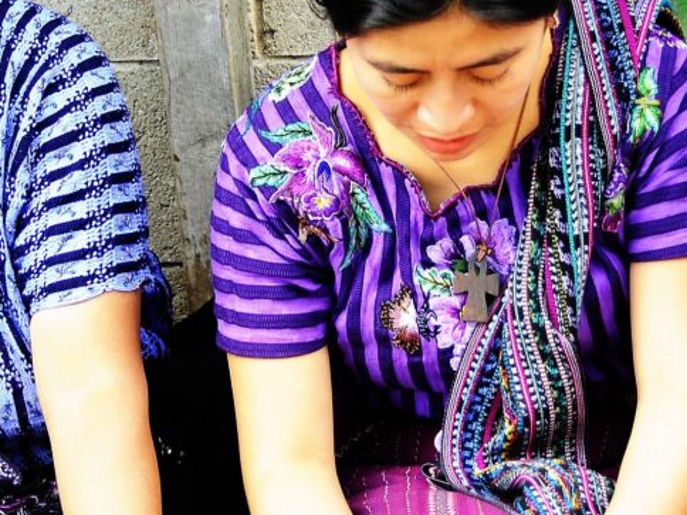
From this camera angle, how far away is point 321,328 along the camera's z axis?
228cm

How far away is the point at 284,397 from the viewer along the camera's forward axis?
7.47ft

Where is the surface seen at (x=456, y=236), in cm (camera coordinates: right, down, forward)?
(14, -3, 225)

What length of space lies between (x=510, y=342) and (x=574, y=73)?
333 millimetres

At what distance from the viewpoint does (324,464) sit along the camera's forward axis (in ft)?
7.49

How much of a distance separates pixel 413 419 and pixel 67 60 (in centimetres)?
65

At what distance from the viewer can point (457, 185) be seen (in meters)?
2.24

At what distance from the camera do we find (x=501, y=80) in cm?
204

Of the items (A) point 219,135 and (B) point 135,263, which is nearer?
(B) point 135,263

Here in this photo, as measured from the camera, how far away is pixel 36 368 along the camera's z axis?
7.83 ft

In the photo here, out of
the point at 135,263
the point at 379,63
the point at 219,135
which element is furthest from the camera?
the point at 219,135

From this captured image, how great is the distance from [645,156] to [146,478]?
2.39ft

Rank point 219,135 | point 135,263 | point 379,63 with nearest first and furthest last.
point 379,63, point 135,263, point 219,135

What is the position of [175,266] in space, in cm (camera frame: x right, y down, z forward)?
(-30, 1, 333)

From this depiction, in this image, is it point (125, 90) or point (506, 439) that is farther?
point (125, 90)

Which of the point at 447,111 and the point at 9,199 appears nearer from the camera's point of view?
the point at 447,111

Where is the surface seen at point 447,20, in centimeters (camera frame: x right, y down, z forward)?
(11, -25, 197)

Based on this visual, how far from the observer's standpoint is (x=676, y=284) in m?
2.24

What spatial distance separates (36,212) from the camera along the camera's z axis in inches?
94.2

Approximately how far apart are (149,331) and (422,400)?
422 mm

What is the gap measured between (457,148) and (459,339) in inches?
11.1

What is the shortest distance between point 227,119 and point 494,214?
0.69 m

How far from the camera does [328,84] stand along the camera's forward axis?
2278 mm
